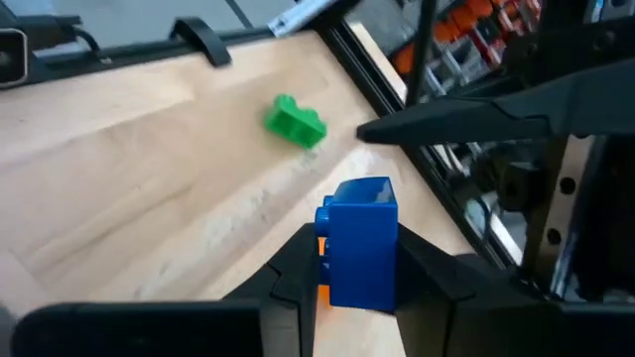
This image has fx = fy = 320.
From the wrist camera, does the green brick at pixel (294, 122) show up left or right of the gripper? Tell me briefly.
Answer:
Confirmed: left.
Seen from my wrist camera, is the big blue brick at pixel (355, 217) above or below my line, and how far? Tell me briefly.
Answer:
Offset is 0.015 metres up.
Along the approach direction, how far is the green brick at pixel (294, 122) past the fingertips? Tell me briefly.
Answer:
0.249 metres from the fingertips.
